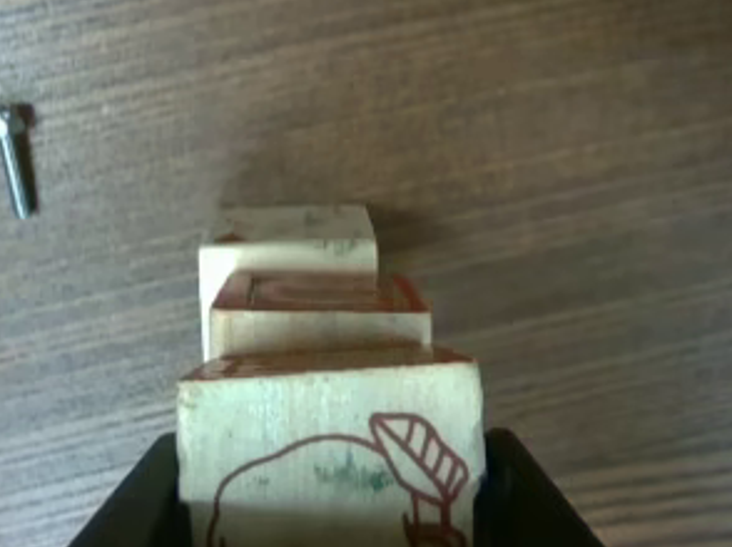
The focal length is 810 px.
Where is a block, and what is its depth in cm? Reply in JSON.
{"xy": [329, 438], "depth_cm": 8.2}
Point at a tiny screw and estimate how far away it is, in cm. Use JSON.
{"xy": [1, 118], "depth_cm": 15.4}
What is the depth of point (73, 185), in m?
0.163
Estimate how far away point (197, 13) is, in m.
0.157
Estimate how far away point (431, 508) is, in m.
0.081
